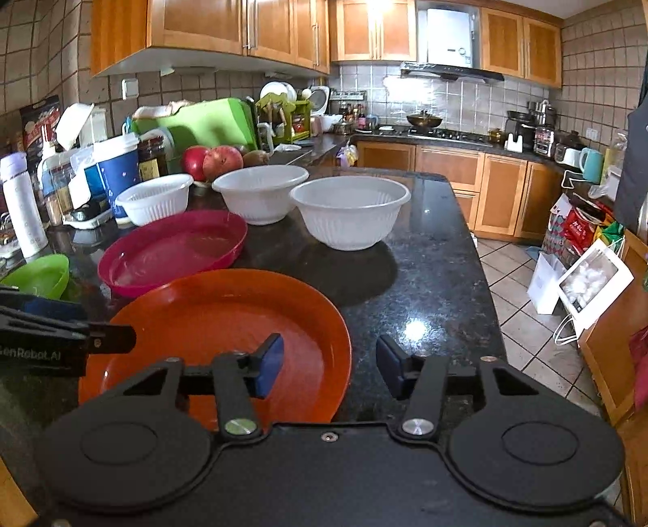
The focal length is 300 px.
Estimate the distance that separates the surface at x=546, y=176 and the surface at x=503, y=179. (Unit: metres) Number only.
0.416
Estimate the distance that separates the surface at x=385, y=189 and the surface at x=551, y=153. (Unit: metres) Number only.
2.411
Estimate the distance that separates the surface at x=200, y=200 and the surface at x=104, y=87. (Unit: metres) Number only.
0.862
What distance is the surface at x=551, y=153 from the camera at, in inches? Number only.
72.0
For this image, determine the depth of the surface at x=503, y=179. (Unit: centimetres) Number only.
216.8
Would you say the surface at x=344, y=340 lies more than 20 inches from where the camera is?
No.
